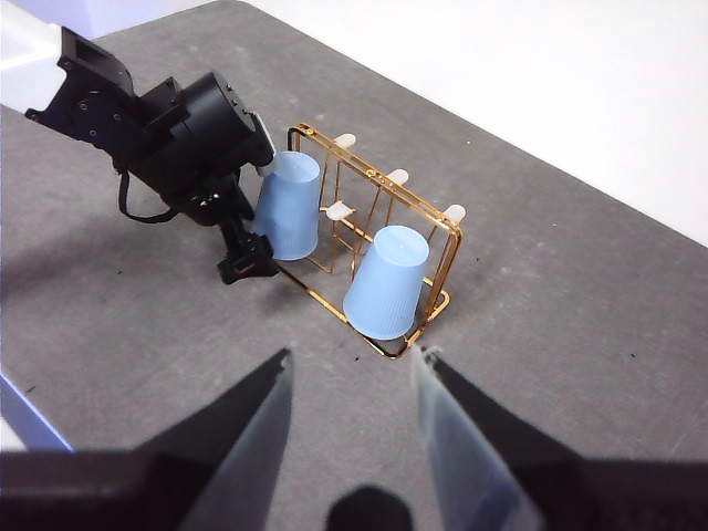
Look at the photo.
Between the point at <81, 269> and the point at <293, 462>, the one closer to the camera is the point at <293, 462>.
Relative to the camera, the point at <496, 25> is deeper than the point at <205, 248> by 14.8 cm.
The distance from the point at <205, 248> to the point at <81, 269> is 13.9 cm.
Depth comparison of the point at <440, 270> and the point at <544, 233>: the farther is the point at <544, 233>.
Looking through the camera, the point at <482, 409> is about 9.6 cm away.
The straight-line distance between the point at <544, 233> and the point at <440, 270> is 29.4 cm.
